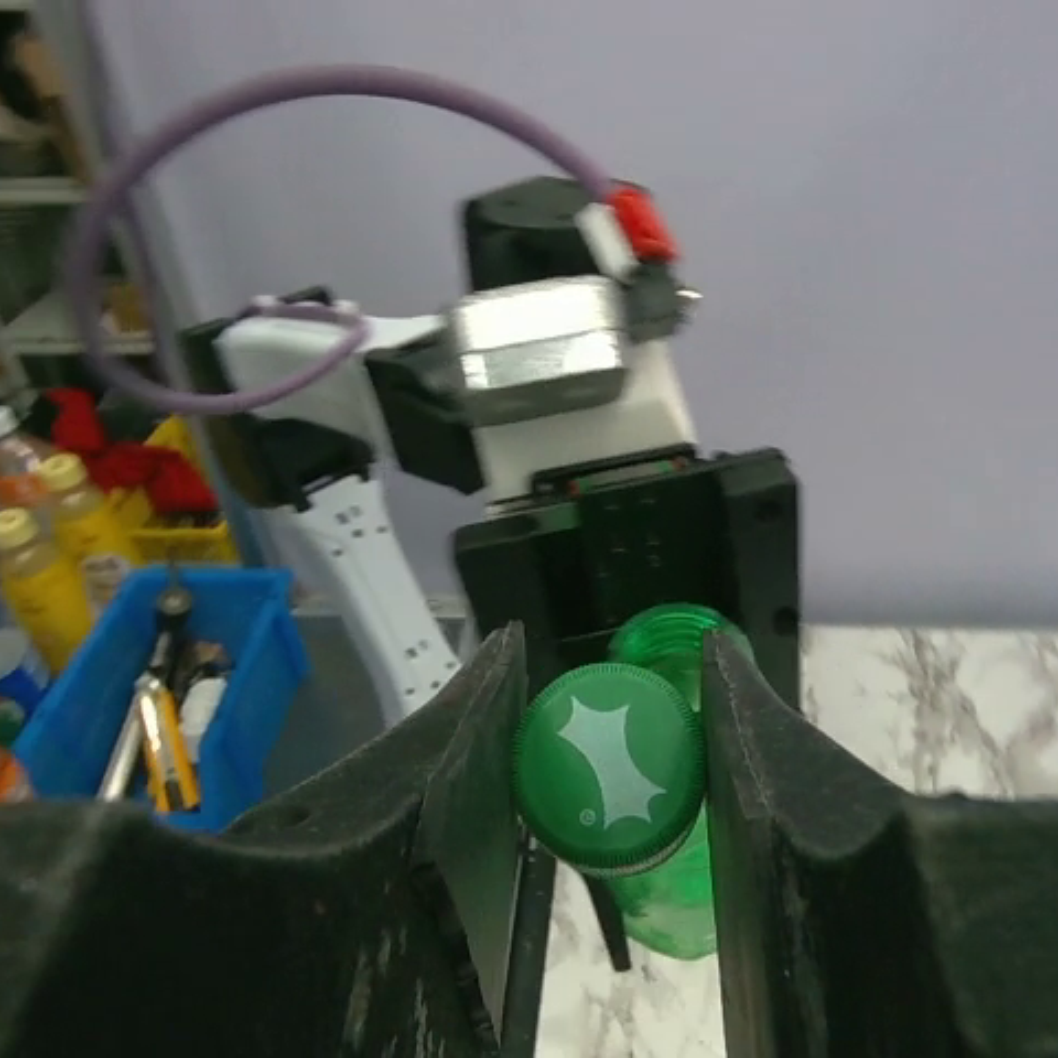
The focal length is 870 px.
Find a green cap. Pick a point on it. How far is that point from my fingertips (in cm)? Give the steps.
Where the fingertips would meet: pixel (623, 649), depth ≈ 14.9 cm
Green cap: pixel (609, 748), depth ≈ 11.9 cm
Forward = object depth - fingertip depth = 11.9 - 14.9 = -3.0 cm
Right of the fingertips ≈ -0.1 cm
Down from the fingertips ≈ 1.0 cm
Straight-line distance = sqrt(forward^2 + right^2 + down^2) = sqrt((-3.0)^2 + (-0.1)^2 + 1.0^2) = 3.2 cm
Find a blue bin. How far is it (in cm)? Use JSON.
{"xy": [65, 743], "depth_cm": 69.4}
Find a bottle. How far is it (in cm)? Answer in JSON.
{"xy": [45, 589], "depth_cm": 73.1}
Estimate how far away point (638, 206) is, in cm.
21.4
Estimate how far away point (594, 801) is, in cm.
11.6
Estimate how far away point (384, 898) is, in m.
0.063
